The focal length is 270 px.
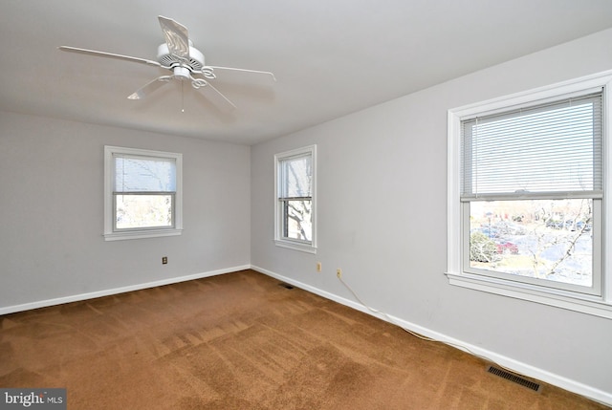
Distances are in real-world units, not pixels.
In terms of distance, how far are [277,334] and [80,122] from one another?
148 inches

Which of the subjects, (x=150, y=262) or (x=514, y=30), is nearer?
(x=514, y=30)

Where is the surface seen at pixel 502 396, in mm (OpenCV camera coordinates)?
(1349, 1313, 1875)

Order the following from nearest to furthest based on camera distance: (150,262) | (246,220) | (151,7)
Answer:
(151,7)
(150,262)
(246,220)

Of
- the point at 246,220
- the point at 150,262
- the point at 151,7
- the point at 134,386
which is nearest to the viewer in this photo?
the point at 151,7

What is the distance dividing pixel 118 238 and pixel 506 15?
15.9 ft

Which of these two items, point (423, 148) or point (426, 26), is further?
point (423, 148)

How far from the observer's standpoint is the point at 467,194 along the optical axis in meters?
2.43

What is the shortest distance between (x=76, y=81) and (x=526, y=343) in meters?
4.38

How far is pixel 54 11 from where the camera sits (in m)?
1.56

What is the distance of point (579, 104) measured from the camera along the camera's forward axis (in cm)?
193

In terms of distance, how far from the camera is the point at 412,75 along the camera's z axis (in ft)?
7.88

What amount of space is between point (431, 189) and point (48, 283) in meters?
4.74

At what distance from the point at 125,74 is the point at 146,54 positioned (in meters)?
0.45

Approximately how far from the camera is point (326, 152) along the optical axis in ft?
12.2

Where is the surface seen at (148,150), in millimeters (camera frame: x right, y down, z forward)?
(-2417, -837, 4195)

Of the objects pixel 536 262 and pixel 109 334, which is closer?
pixel 536 262

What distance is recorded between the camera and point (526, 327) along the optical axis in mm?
2107

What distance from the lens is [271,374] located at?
2.13 meters

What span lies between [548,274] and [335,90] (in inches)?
92.8

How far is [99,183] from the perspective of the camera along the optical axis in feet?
12.5

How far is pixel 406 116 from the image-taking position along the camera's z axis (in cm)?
282

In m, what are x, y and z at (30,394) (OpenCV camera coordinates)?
(-1.95, 1.34, 1.93)
